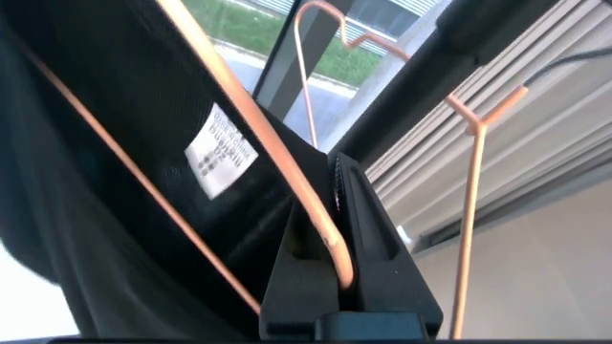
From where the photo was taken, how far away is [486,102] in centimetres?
92.9

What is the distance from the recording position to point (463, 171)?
1.214 m
